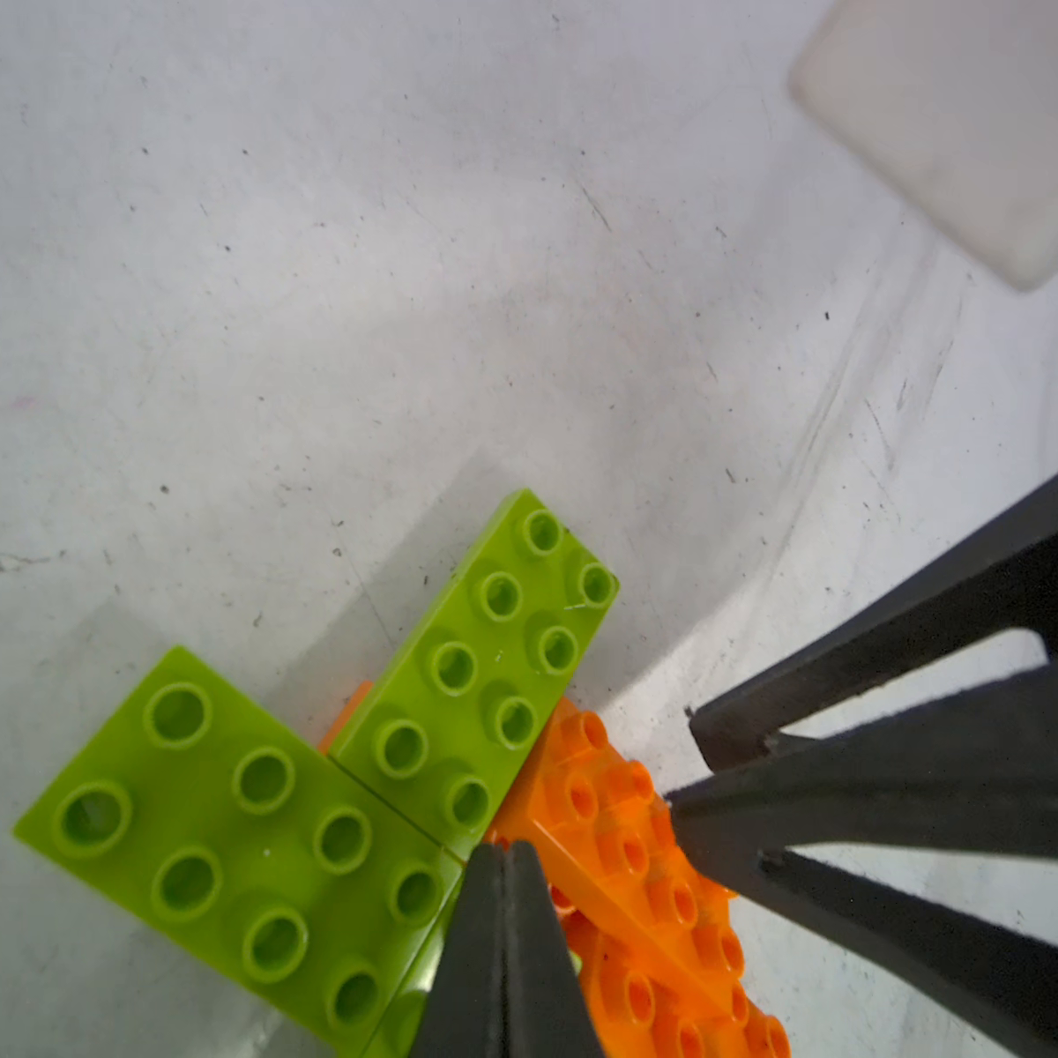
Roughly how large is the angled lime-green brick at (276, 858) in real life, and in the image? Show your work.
Physical size ≈ 5.9 cm
Edge pixels: (94, 738), (417, 952)
Size in pixels = √((417 - 94)² + (952 - 738)²) = 387 px
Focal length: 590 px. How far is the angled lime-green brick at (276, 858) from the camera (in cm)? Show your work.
Distance = focal length × physical size / size in pixels = 590 × 5.9 / 387 = 9.0 cm
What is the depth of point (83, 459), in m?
0.107
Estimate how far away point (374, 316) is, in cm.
13.7
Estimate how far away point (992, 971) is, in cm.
8.7
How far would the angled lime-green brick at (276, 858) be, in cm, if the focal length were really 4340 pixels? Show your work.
Distance = focal length × physical size / size in pixels = 4340 × 5.9 / 387 = 66.2 cm
